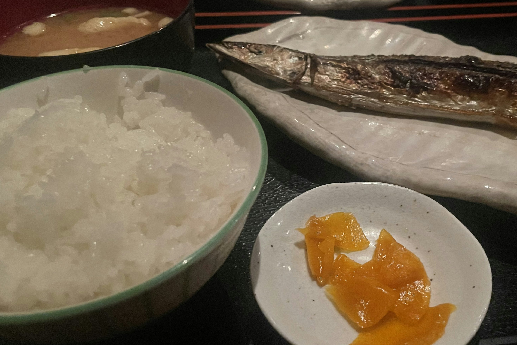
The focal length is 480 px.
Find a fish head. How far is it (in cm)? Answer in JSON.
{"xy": [265, 59], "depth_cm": 25.7}
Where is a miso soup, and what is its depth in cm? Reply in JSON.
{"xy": [82, 31], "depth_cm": 24.1}
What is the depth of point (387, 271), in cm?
17.5
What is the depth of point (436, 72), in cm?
25.1
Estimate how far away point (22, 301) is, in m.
0.123
